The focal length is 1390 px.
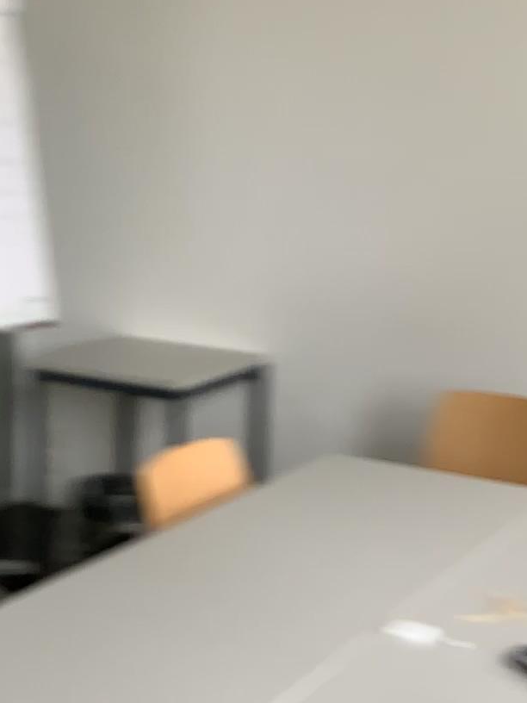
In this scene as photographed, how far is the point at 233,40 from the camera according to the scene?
4.84 m

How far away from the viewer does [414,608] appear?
99.7 inches

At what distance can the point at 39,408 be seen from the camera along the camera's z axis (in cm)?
454

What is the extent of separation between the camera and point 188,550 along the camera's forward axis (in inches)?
109

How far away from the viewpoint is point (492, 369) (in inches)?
179

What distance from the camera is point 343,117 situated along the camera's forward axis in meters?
4.68

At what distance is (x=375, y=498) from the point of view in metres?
3.24

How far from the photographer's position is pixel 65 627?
2.33 m

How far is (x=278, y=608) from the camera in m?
2.48
